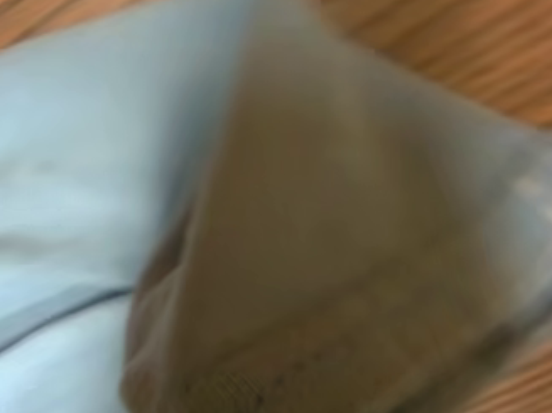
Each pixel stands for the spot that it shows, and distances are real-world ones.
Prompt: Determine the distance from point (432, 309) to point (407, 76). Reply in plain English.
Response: roughly 75mm

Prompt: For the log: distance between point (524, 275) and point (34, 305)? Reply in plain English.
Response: roughly 161mm

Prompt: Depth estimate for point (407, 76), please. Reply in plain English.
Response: I'd estimate 170mm.

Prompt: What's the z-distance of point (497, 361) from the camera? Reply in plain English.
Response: Approximately 191mm.

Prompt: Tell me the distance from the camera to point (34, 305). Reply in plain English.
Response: The camera is 173mm from point (34, 305).

